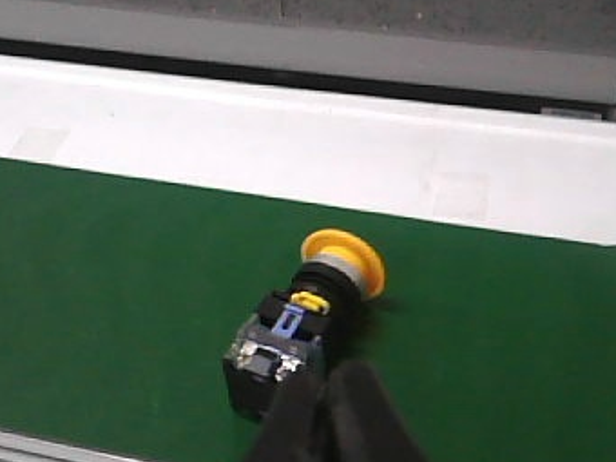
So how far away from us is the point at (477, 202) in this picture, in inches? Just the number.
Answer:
21.0
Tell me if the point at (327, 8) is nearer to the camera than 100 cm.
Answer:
yes
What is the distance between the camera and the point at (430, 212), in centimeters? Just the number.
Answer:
52.8
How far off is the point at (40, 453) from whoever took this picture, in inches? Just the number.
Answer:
13.9
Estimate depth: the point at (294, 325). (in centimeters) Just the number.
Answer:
33.8
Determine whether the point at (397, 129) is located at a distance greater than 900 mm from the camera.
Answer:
no
